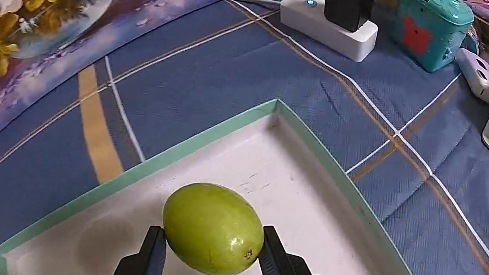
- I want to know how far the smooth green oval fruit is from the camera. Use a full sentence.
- The smooth green oval fruit is at a depth of 0.096 m.
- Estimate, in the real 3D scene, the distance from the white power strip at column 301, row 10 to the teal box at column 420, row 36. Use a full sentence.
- The real-world distance between the white power strip at column 301, row 10 and the teal box at column 420, row 36 is approximately 0.141 m.
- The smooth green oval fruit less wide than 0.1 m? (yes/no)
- Yes.
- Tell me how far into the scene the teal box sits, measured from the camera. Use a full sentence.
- The range from the camera to the teal box is 0.197 m.
